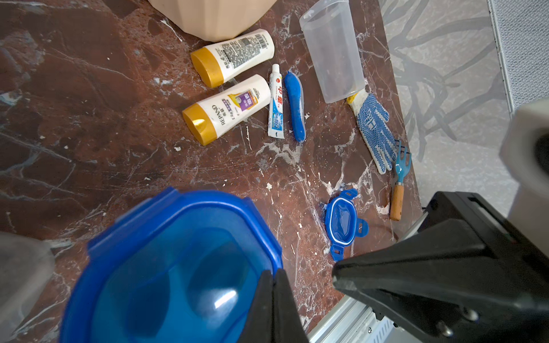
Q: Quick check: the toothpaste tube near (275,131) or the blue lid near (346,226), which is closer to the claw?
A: Relative to the fingertips, the closer of the toothpaste tube near (275,131) and the blue lid near (346,226) is the toothpaste tube.
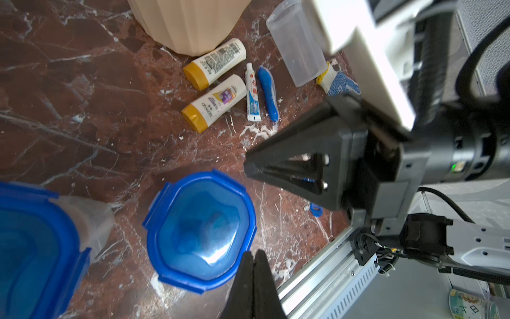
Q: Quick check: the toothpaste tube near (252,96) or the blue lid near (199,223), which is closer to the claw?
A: Relative to the fingertips, the closer of the toothpaste tube near (252,96) and the blue lid near (199,223) is the blue lid.
